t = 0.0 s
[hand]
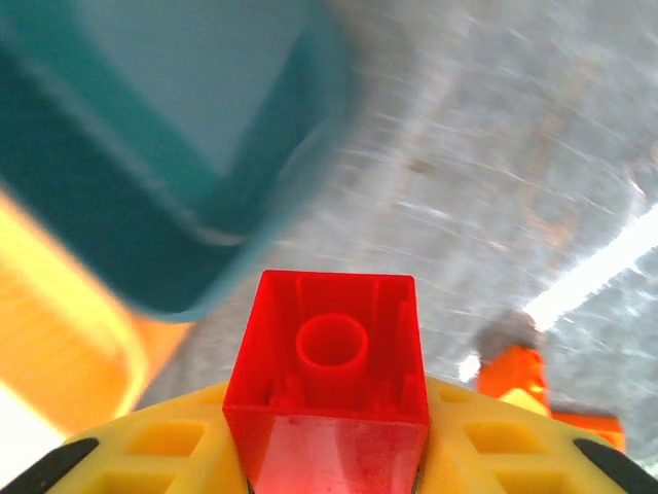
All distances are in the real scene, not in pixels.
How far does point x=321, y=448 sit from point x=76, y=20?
Around 0.249 metres
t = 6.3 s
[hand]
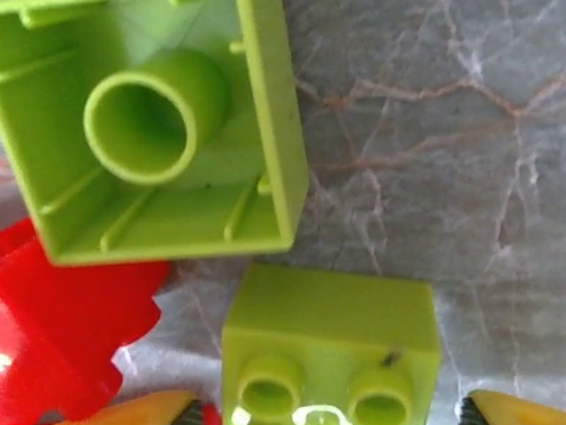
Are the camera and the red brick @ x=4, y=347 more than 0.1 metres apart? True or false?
False
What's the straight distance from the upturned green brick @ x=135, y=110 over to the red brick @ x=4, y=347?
Around 0.034 metres
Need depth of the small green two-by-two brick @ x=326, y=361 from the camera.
Around 0.078 metres
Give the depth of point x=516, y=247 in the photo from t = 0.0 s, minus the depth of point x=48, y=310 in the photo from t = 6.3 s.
0.109 metres
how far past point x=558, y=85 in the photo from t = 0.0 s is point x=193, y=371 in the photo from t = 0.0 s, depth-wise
Around 0.152 metres
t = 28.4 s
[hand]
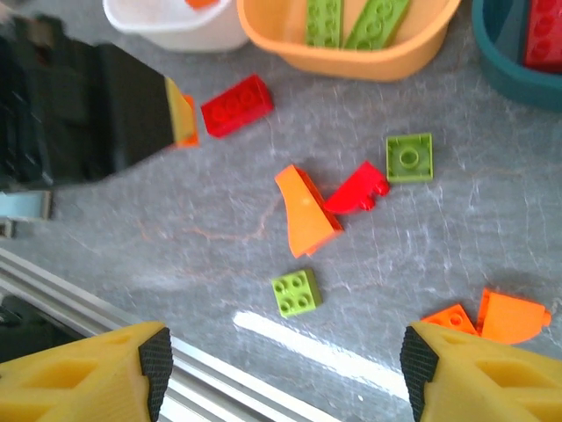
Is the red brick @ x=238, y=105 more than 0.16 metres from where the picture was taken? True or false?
True
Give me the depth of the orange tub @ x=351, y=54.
Around 0.226 metres
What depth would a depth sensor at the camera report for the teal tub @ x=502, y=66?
Around 0.191 metres
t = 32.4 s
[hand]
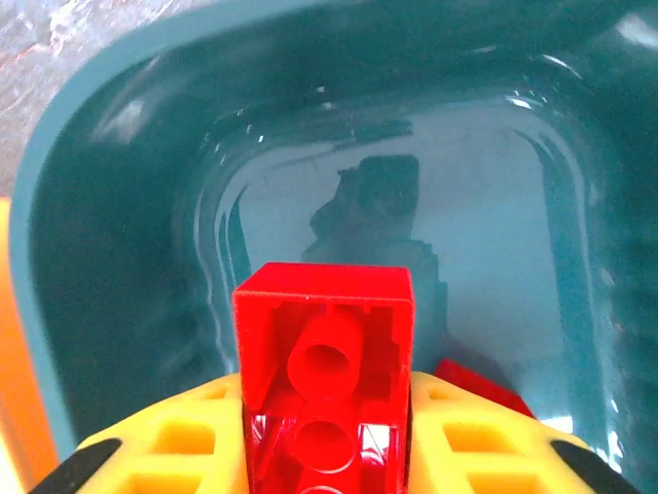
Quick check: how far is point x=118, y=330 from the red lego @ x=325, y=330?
Around 0.066 metres
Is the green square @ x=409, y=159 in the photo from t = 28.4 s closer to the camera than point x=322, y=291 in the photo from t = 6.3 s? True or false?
False
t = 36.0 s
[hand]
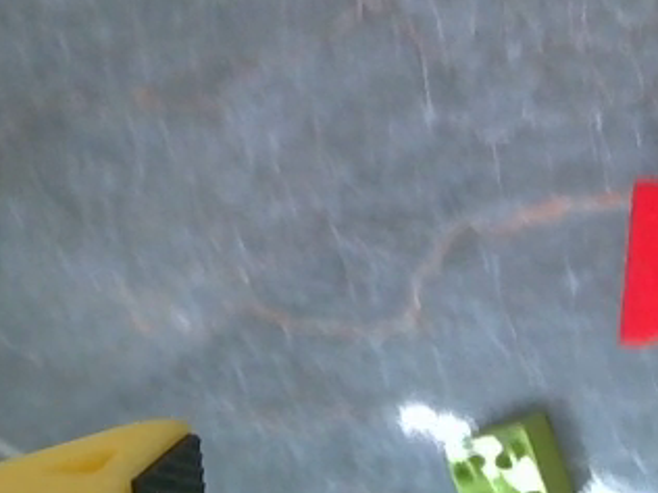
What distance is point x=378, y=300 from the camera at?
Around 0.312 metres
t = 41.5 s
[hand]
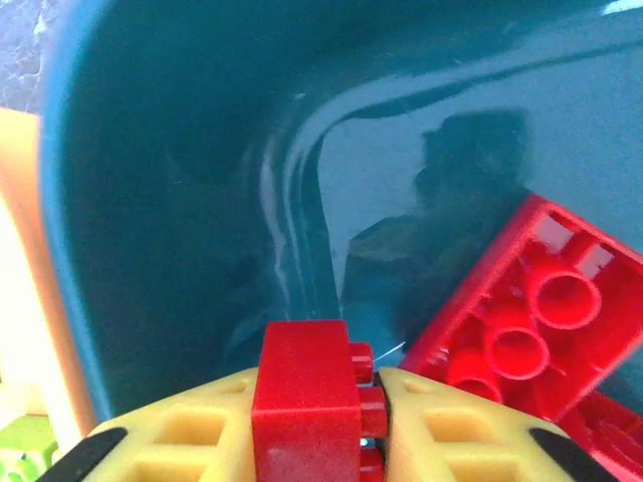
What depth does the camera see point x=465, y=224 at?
Around 0.112 metres
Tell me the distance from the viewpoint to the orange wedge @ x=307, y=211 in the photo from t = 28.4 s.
Around 0.267 metres
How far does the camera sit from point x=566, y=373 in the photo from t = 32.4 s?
Around 0.138 metres
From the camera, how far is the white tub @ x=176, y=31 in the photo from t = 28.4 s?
Around 0.295 metres
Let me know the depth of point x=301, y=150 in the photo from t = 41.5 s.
Around 0.116 metres
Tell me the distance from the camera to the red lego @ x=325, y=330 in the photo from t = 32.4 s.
Around 0.070 metres
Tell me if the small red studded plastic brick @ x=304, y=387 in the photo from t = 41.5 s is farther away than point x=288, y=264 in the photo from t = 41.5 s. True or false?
False
